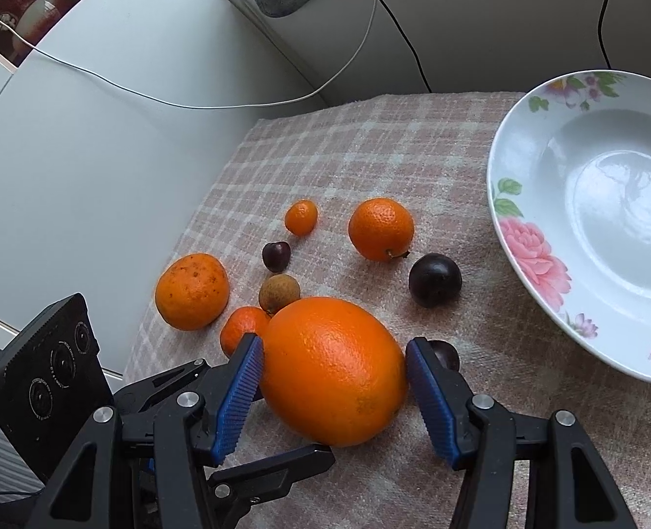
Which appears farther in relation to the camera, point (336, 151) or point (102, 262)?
point (102, 262)

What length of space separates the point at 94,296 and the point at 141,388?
0.290 m

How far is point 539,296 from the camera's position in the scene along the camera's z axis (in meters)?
0.089

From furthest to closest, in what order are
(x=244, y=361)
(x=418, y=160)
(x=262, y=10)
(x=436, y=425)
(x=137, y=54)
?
1. (x=262, y=10)
2. (x=137, y=54)
3. (x=418, y=160)
4. (x=244, y=361)
5. (x=436, y=425)

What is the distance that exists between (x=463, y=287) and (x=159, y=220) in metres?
0.412

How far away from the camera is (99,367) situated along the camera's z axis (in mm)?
132

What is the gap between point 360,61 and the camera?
376 mm

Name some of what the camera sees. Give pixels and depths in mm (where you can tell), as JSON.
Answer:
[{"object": "kumquat", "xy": [300, 217], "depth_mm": 230}, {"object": "white flowered plate", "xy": [622, 225]}, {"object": "big orange", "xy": [330, 370], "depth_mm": 104}, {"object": "white cabinet", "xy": [58, 161]}]

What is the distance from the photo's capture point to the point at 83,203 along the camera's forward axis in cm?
31.0

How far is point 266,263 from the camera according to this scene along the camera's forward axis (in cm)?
23.6

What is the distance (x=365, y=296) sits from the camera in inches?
7.09

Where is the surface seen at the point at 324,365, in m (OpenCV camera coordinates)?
(-0.001, 0.037, 0.106)

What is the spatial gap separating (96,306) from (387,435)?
43.5 centimetres

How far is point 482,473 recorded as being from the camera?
4.8 cm

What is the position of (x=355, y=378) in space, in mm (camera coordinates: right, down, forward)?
(11, 41, 103)

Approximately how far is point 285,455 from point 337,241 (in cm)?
14.8

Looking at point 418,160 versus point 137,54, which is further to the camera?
point 137,54

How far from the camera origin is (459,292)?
5.71 inches
